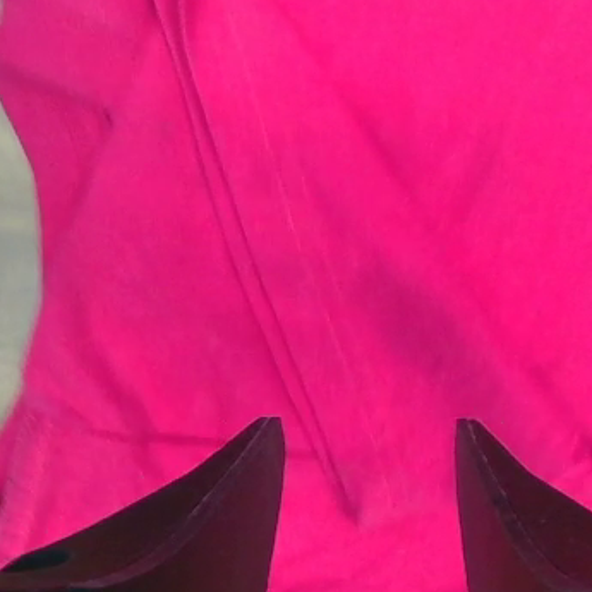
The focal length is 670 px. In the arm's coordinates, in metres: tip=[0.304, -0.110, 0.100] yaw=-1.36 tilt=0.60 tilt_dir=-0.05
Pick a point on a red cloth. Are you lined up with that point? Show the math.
Red cloth: at (591, 191)
Spot straight below the gripper: (336, 334)
Error right in the picture: about 0.086 m
Error up in the picture: about 0.045 m
Picture right, in the arm's axes = (cos(yaw), sin(yaw)) = (cos(-1.36), sin(-1.36)) = (0.209, -0.978)
Picture up, in the arm's axes = (-sin(yaw), cos(yaw)) = (0.978, 0.209)
Move = error right * picture right + error up * picture up = 0.086 * (0.209, -0.978) + 0.045 * (0.978, 0.209) = (0.062, -0.075) m
Goal = tip + move = (0.304, -0.110) + (0.062, -0.075) = (0.366, -0.185) m
Distance to move = sqrt(0.062^2 + (-0.075)^2) = 0.097 m
Lined up (within 0.02 m)? 0.097 >= 0.02, so no
